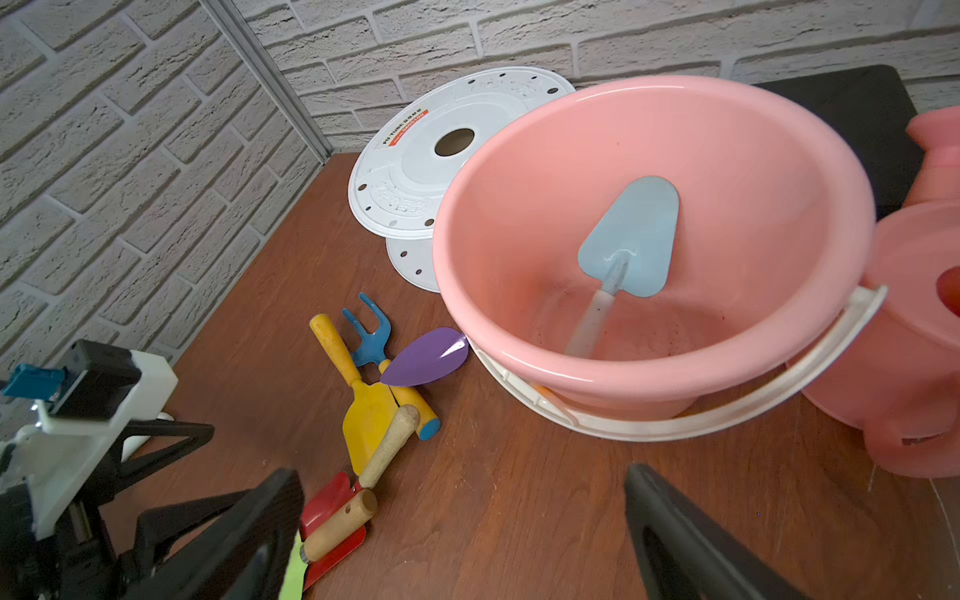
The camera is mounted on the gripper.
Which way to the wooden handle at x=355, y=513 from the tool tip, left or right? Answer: left
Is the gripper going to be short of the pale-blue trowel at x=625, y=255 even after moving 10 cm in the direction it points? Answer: yes
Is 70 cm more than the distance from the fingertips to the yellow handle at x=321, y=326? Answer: yes
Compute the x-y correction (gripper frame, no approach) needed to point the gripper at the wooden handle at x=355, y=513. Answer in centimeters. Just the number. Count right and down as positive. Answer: -9.6, 20.3
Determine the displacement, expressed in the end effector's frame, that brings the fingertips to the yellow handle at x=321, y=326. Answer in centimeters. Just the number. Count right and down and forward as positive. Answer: -18.0, 13.3, 29.7
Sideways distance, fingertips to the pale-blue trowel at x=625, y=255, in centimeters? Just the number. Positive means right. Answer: 13.7
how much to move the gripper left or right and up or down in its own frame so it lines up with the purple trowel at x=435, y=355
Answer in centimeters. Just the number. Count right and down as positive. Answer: -3.5, 14.2
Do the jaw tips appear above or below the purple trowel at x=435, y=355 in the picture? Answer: below
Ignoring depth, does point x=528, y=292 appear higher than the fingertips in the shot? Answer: yes
